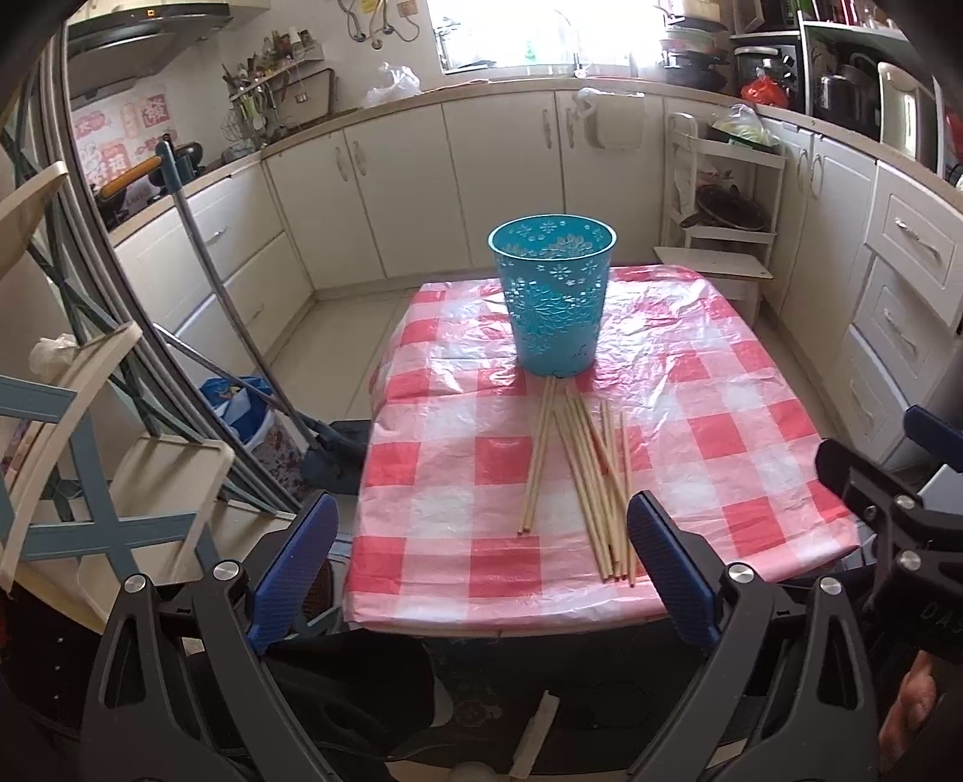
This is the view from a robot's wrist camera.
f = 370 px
[request] how wide is the blue perforated plastic basket, more than 220 millimeters? (Y/N)
[reply] N
